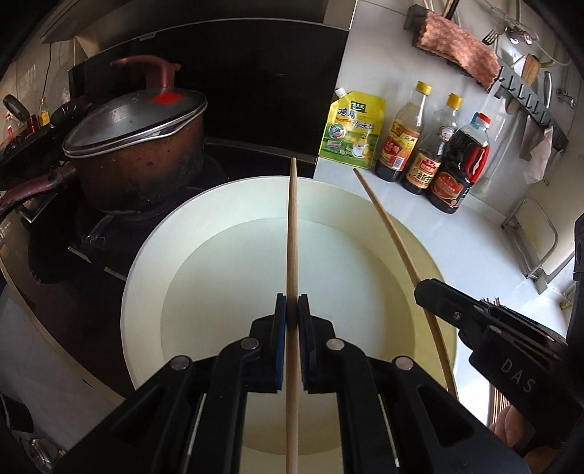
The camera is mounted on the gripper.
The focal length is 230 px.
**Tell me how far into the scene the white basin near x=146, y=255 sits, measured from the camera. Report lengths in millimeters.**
160

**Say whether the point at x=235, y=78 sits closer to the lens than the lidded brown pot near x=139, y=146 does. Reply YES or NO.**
NO.

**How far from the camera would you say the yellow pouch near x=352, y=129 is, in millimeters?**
439

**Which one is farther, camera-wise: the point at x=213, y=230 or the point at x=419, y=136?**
point at x=419, y=136

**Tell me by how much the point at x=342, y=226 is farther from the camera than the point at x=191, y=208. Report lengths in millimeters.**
79

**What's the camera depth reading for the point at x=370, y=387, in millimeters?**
55

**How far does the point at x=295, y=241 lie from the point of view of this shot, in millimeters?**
150

